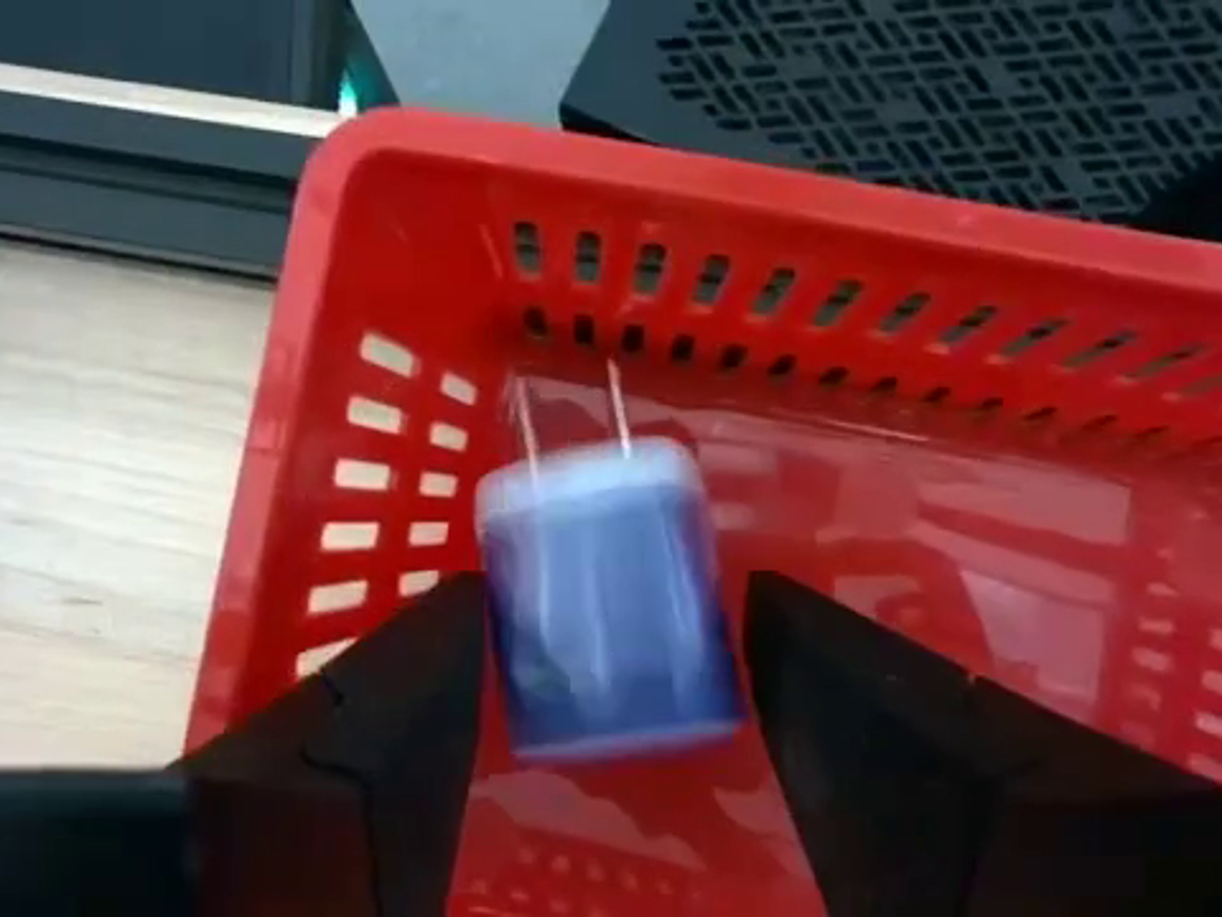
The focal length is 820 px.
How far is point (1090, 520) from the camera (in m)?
0.12
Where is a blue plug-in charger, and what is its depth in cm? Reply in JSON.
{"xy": [609, 597], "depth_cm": 9.7}
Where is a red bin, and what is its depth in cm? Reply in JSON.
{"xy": [1141, 380], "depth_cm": 9.6}
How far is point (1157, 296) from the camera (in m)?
0.08
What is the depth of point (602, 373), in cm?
12.8
